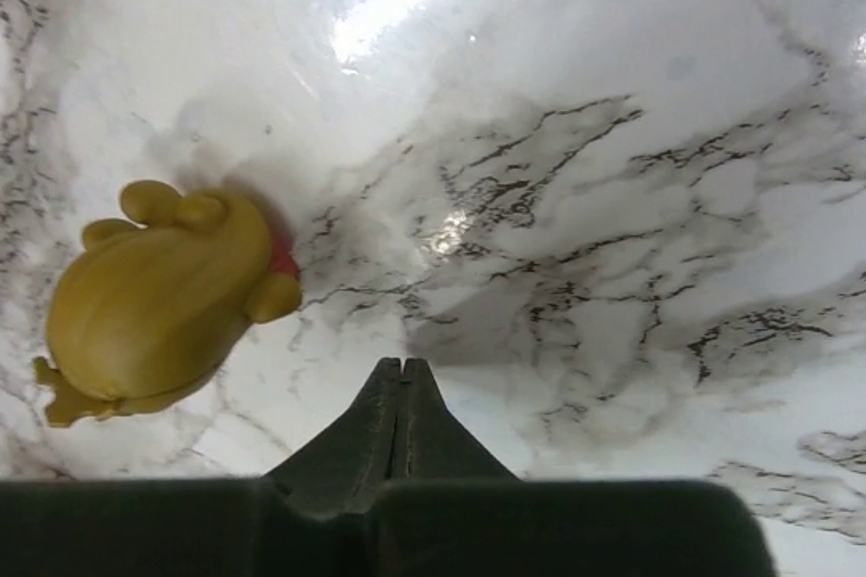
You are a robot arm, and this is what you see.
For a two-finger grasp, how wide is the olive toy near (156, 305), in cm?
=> ~5.5 centimeters
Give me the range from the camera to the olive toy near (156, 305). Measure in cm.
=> ~11.4 centimeters
